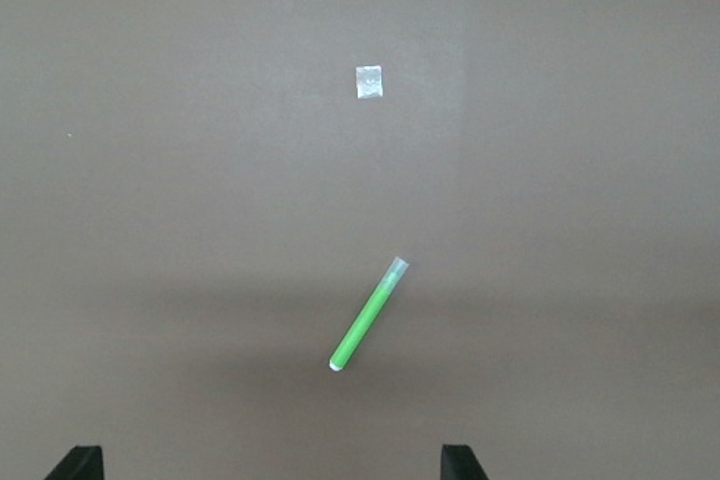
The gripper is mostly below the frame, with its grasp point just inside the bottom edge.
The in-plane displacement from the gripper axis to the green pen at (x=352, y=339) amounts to 5.3 cm to the right and 7.1 cm down.
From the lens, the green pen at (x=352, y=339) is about 57.2 cm away.
